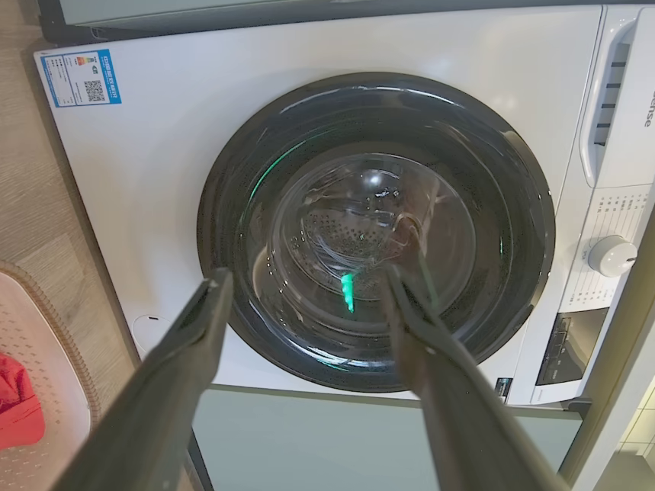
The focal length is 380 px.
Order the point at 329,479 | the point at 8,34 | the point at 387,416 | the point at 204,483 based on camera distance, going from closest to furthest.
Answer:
the point at 8,34 < the point at 387,416 < the point at 329,479 < the point at 204,483

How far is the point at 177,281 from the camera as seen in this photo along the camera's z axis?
620mm

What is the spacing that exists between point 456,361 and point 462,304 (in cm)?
52.6

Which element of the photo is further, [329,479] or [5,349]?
[329,479]

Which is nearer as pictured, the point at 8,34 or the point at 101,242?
the point at 8,34

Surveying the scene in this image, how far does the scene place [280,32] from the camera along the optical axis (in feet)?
1.375

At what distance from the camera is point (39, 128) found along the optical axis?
52.3 centimetres

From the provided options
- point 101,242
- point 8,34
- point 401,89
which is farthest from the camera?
point 101,242

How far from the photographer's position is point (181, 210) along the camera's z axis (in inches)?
21.66

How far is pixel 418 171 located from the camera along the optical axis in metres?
0.484

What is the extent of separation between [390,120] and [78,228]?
1.732ft

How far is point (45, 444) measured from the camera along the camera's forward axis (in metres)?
0.423

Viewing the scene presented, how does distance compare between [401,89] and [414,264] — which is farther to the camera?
[414,264]

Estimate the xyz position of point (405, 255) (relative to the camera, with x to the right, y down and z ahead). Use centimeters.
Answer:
(11.5, 1.5, 56.1)

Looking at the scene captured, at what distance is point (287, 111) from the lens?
17.08 inches

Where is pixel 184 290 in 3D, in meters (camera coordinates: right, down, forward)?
(-0.241, 0.077, 0.627)

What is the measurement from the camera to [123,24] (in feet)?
1.474

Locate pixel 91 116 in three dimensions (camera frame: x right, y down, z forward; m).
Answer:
(-0.333, -0.182, 0.504)

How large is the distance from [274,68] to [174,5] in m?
0.145

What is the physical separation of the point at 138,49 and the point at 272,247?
31.7 centimetres

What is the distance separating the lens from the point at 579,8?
0.375 m

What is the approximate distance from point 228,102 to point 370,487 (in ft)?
2.875

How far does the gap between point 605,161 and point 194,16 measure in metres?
0.538
